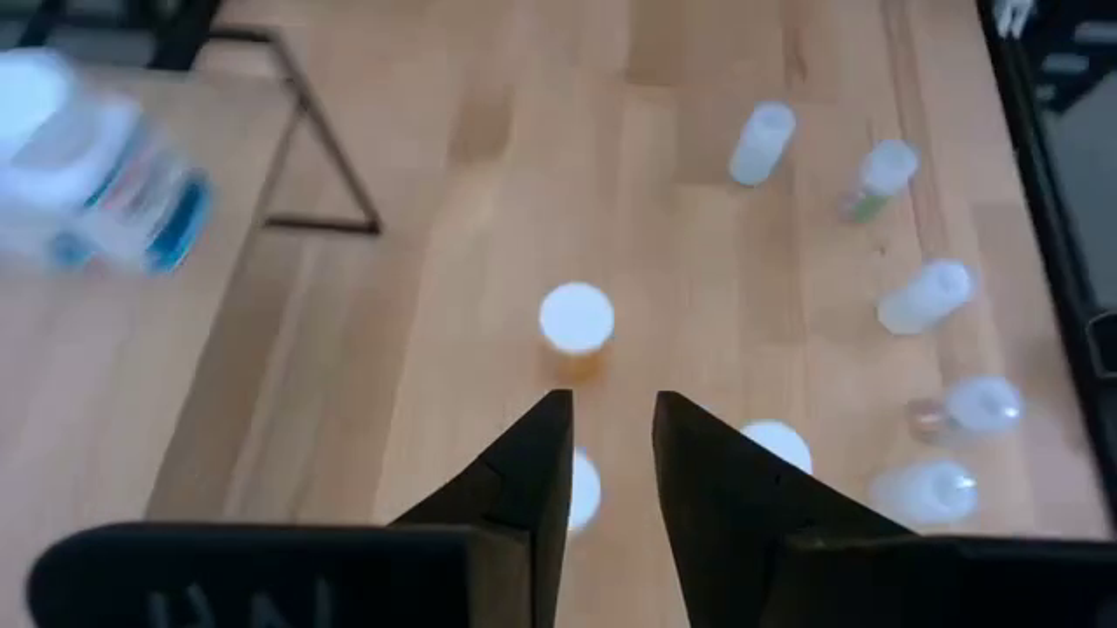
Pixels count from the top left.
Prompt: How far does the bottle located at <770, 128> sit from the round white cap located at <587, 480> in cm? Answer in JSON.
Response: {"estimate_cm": 27.8}

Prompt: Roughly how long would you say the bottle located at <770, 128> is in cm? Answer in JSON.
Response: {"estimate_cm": 6.3}

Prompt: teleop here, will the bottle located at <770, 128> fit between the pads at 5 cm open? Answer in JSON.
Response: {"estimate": true}

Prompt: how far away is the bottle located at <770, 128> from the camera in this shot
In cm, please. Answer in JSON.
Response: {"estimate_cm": 40.1}

